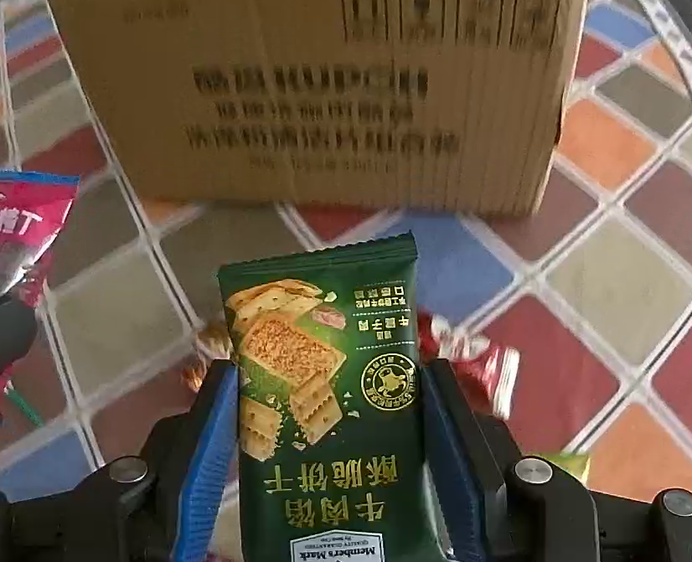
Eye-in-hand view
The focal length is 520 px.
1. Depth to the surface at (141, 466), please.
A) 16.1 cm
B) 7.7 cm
B
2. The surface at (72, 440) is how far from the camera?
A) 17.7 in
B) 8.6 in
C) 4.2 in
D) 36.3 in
B
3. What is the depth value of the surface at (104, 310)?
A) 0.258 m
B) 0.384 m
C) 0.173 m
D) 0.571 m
A
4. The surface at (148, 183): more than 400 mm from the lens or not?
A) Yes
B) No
B
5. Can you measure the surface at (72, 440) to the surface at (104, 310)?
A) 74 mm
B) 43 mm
A
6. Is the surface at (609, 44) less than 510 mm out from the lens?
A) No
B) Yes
B
